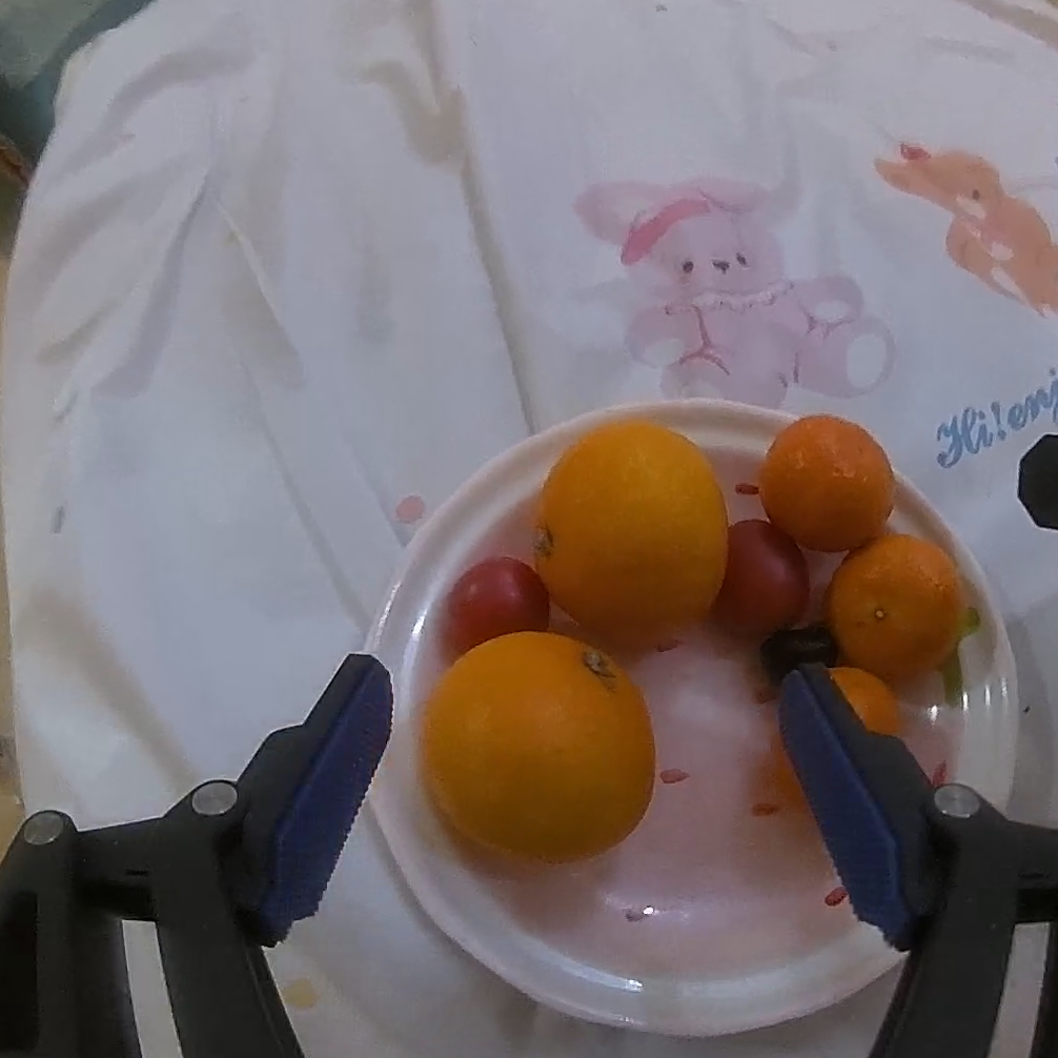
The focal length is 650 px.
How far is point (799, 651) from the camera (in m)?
0.184
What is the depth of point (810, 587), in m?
0.196
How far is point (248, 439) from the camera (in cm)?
22.3
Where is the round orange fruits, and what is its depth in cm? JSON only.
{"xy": [633, 532], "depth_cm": 16.8}
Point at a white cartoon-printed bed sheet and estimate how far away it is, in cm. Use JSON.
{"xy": [391, 269], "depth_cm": 26.4}
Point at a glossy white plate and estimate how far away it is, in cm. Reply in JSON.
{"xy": [686, 984], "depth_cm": 13.5}
